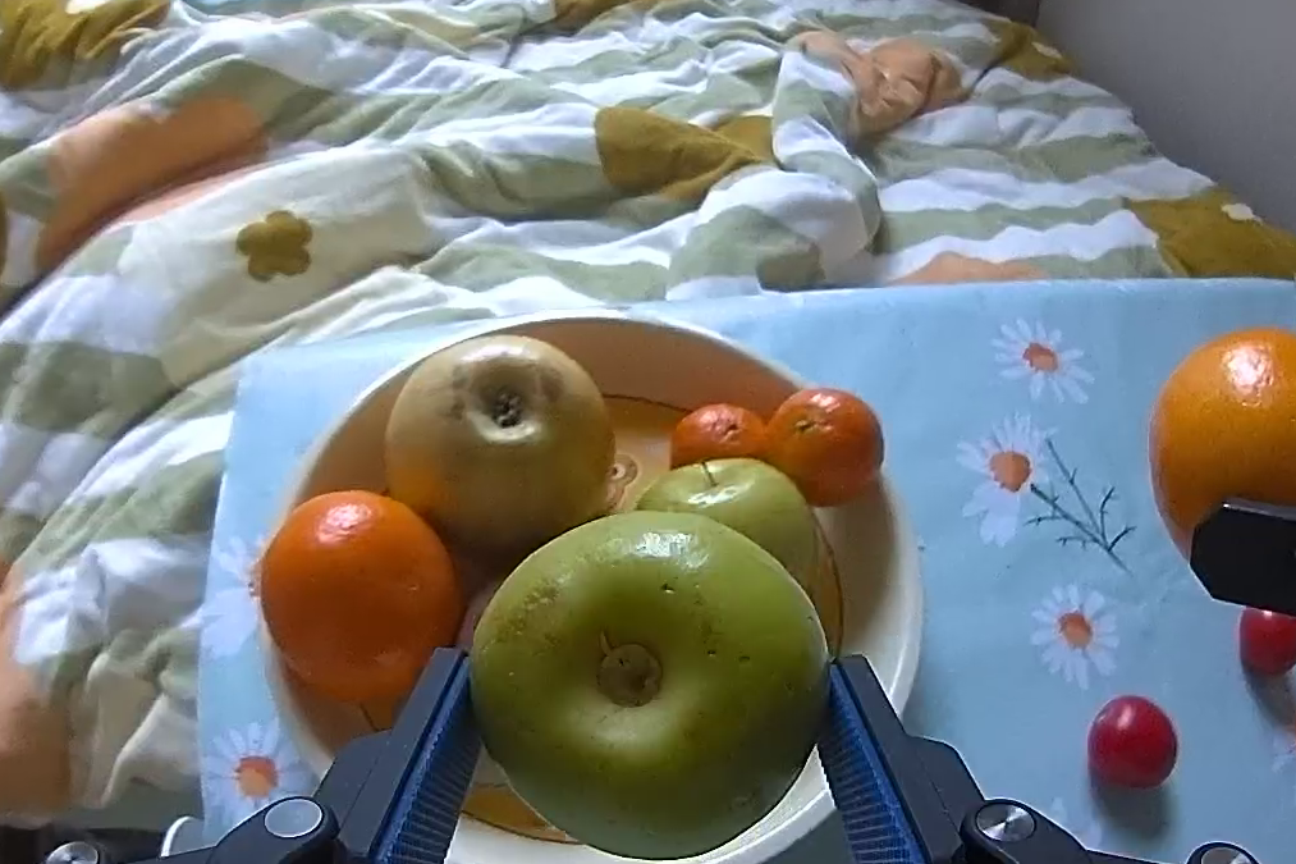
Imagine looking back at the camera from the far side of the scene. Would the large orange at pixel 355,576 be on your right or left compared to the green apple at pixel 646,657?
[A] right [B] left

A

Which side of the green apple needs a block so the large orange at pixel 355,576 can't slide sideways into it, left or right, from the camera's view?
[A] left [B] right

A

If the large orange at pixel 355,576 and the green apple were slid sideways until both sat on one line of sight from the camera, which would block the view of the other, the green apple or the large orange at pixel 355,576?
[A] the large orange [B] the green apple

B

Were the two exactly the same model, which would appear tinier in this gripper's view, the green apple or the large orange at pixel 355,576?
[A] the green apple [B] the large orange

B

